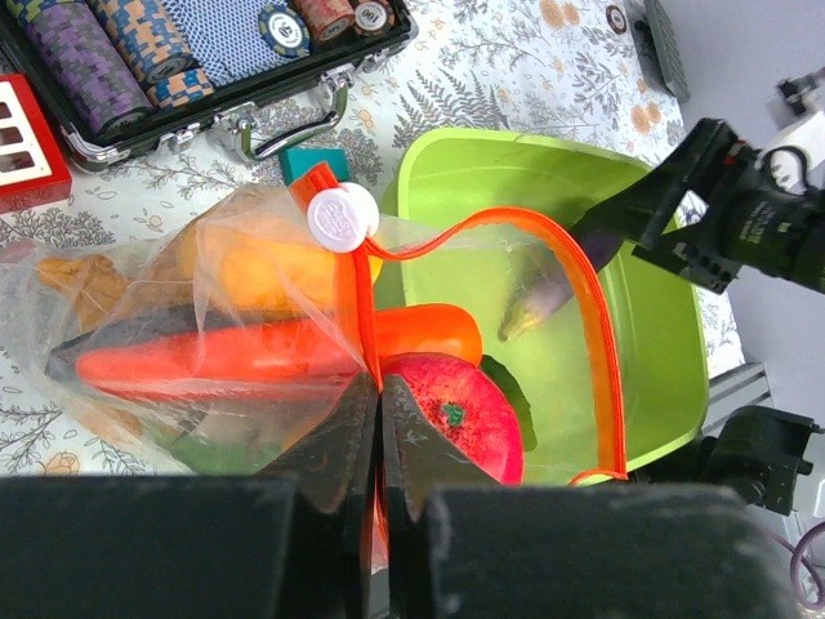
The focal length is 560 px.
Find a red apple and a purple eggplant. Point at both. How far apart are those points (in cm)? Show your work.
Red apple: pixel (465, 406), depth: about 18.1 cm
Purple eggplant: pixel (545, 290), depth: about 53.0 cm
Gap across the image: about 13.7 cm
Depth gap = 53.0 - 18.1 = 34.9 cm
Distance = sqrt(gap across the image^2 + depth gap^2) = sqrt(13.7^2 + 34.9^2) = 37.5 cm
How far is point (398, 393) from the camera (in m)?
0.124
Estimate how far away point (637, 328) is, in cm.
59.2
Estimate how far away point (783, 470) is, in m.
0.458
